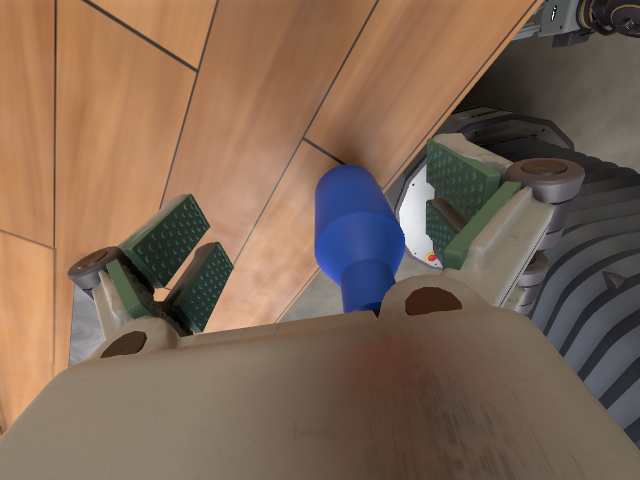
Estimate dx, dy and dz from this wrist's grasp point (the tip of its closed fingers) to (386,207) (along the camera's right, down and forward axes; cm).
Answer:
(4.4, -0.6, 2.2)

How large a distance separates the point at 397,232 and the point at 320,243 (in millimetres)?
44

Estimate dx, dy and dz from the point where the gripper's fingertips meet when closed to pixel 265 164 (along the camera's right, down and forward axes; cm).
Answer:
(-4.1, -4.8, 7.2)

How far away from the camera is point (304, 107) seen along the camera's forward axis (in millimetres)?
177

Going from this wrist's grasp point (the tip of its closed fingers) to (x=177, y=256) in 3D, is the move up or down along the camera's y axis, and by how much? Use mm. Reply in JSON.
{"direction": "down", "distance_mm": 21}

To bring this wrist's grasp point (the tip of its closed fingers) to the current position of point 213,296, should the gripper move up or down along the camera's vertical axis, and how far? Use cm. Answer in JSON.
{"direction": "down", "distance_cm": 4.3}

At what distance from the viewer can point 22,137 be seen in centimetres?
18.6

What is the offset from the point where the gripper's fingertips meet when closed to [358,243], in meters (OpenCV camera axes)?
(0.023, 0.016, -0.001)

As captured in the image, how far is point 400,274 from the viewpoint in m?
1.388

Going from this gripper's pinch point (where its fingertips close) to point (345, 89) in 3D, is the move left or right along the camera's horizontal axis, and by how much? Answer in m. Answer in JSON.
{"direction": "right", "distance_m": 0.021}

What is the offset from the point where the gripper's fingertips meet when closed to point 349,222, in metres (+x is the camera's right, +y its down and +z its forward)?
(0.019, 0.004, 0.005)

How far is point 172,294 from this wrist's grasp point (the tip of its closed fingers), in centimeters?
7.5

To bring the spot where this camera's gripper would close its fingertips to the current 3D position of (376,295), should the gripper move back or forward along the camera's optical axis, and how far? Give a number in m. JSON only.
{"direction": "back", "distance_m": 0.025}

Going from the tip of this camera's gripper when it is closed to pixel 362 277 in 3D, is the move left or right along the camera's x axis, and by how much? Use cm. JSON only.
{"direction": "right", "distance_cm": 2.3}

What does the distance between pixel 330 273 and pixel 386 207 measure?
0.053 m

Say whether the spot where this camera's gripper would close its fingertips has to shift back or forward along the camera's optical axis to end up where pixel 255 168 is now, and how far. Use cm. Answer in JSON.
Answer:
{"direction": "forward", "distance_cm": 7.3}

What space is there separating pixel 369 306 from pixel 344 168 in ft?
0.407

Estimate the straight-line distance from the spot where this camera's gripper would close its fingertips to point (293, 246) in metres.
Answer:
0.123

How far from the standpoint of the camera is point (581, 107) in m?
0.915

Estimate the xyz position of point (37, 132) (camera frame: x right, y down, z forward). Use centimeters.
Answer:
(-21.1, -8.0, 18.4)
